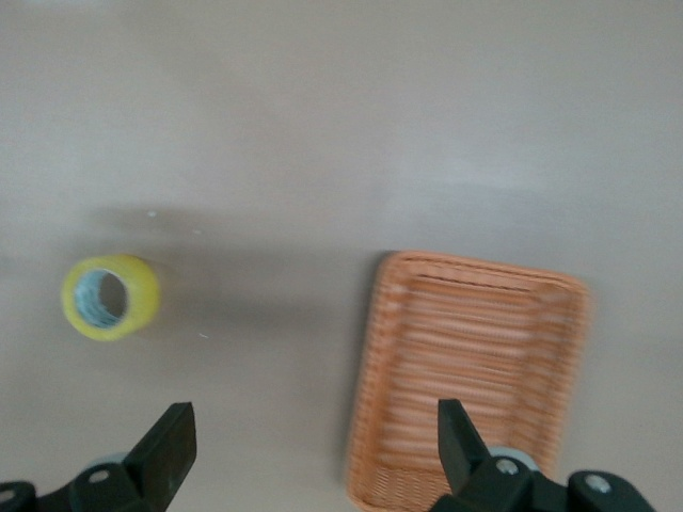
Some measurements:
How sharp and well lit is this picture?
The picture is slightly soft, with diffuse light, gentle shadows and a faint sheen on the surface.

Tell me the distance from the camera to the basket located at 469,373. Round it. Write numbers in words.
Twenty-two inches.

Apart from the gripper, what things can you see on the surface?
a yellow roll of tape and an orange woven basket

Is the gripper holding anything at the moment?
no, it isn't holding anything

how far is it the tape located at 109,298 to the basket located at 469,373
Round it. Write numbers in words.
Twenty inches.

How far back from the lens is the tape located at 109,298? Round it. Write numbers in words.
Twenty-three inches.

